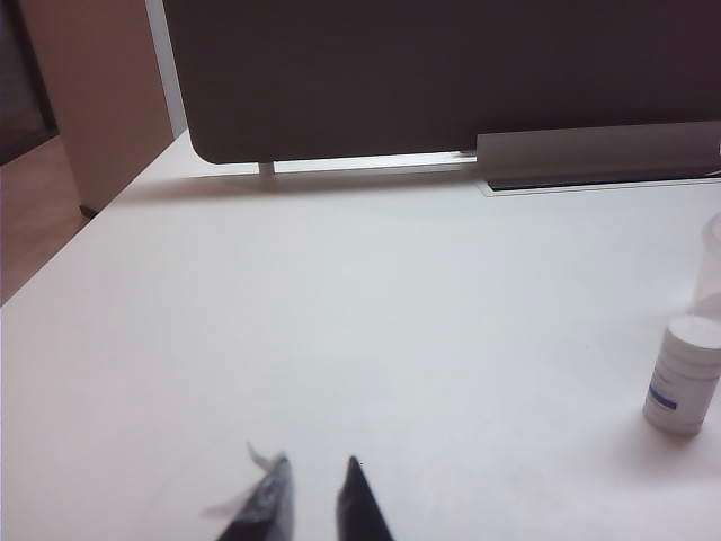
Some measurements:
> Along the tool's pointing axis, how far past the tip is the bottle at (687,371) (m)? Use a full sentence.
The along-axis distance from the fingertips to the bottle at (687,371) works out to 0.157 m.
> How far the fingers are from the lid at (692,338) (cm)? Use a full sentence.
The separation between the fingertips and the lid at (692,338) measures 26.0 cm.
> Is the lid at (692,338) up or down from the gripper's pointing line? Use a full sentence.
To aim directly at the lid at (692,338), the end effector must shift, in its own frame, down.
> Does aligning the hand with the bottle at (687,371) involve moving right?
Yes.
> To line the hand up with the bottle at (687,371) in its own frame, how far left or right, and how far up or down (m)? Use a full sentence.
The sideways and vertical offset from the gripper's axis to the bottle at (687,371) is 0.181 m to the right and 0.105 m down.
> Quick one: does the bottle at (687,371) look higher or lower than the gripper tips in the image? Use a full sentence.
In the image, the bottle at (687,371) appears higher than the gripper tips.
